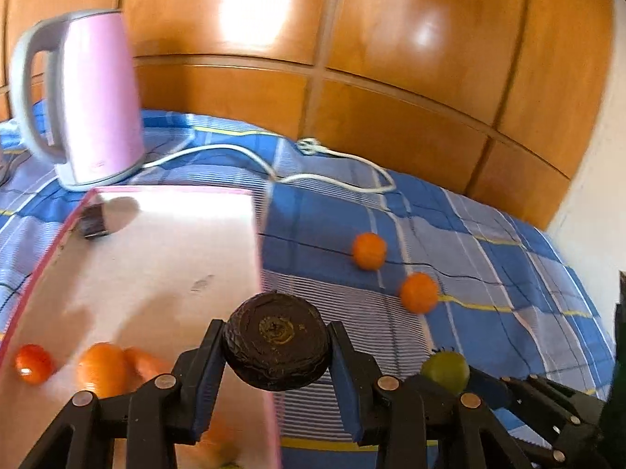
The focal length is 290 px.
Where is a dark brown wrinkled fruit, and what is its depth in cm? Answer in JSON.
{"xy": [276, 336], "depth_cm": 10.4}
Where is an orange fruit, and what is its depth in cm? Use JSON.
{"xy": [418, 292], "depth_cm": 23.8}
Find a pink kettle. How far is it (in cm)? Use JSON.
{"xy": [93, 146], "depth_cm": 28.6}
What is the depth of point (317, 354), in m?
0.100
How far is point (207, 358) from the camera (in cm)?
8.9
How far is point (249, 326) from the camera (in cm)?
10.5
